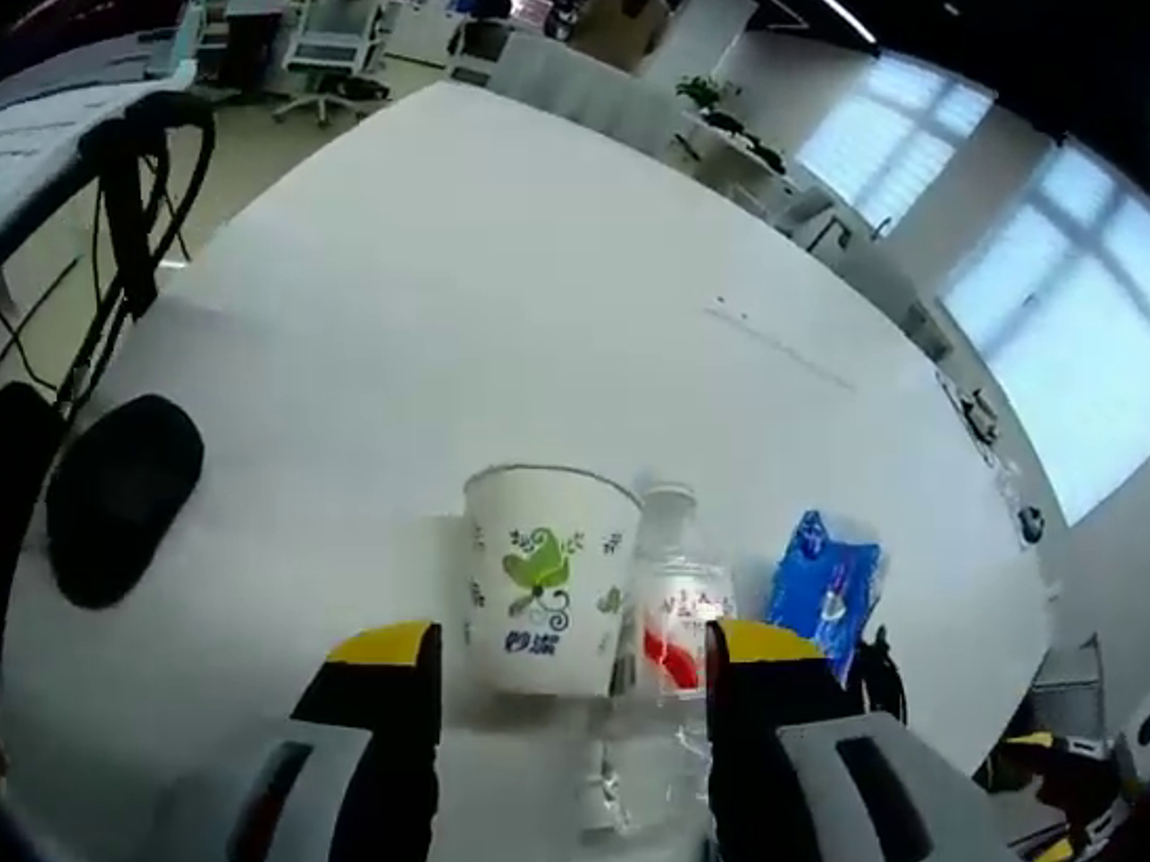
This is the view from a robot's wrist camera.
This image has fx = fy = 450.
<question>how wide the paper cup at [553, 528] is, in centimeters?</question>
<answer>approximately 5.5 centimeters</answer>
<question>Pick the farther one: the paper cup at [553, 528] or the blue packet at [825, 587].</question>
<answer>the blue packet</answer>
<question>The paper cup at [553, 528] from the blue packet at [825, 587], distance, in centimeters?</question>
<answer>approximately 18.9 centimeters</answer>
